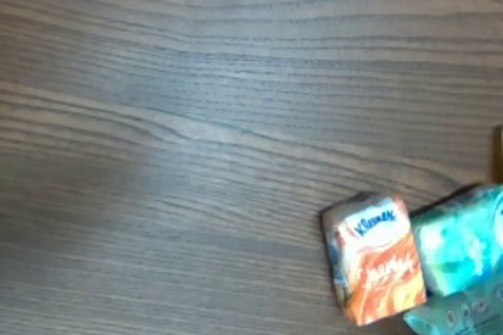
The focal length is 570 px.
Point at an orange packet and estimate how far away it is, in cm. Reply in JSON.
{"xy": [367, 225], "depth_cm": 36.2}
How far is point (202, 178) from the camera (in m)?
0.37
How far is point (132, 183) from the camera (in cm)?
36.0
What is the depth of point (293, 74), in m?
0.38
